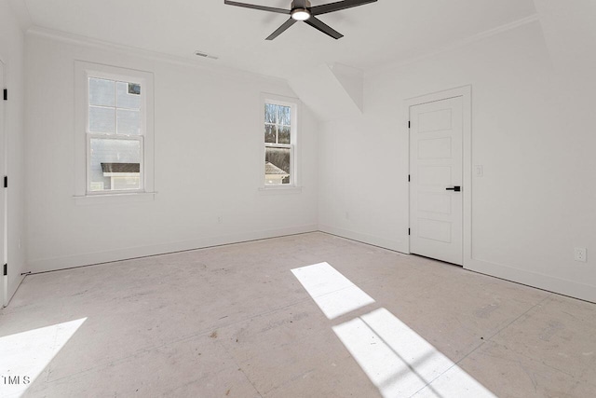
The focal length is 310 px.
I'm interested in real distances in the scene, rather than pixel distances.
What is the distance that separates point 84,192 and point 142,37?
78.8 inches

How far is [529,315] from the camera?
2.51 m

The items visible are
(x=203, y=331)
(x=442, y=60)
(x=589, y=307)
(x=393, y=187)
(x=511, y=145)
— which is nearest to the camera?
(x=203, y=331)

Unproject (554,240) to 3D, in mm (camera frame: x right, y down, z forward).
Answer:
(2518, 411, 3014)

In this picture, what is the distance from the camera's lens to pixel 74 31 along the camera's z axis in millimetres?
3508

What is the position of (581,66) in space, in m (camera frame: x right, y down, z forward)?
(2.56, -1.19, 2.77)

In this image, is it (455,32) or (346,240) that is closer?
(455,32)

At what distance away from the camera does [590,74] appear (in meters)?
2.74

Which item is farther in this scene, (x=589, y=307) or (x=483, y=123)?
(x=483, y=123)

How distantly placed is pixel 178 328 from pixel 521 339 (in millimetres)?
2460

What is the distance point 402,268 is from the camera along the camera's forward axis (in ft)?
12.2

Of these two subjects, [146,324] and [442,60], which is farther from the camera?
[442,60]

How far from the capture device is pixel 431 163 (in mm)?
4066

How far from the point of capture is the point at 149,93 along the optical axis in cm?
417

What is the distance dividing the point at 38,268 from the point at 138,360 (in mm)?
2586

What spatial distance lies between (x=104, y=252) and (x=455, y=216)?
4.46 m

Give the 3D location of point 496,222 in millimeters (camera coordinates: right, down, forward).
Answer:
(2223, 260, 3434)

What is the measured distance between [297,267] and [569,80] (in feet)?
10.9

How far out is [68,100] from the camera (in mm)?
3637

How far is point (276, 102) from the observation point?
544 cm

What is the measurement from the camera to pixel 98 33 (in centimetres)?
356

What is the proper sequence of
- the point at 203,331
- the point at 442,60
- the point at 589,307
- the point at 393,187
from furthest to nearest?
1. the point at 393,187
2. the point at 442,60
3. the point at 589,307
4. the point at 203,331

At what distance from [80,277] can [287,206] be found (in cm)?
322
